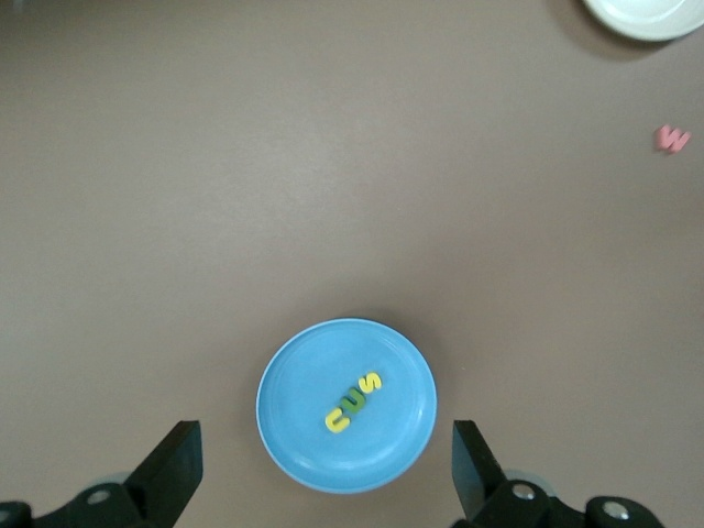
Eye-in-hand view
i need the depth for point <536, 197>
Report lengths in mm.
486 millimetres
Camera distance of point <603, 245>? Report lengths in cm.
49.9 centimetres
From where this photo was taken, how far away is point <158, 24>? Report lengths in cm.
43.5 centimetres
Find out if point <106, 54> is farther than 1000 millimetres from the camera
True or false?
false
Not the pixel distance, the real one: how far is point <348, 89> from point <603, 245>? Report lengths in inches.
13.6 inches
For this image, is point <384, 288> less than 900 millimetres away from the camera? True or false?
true
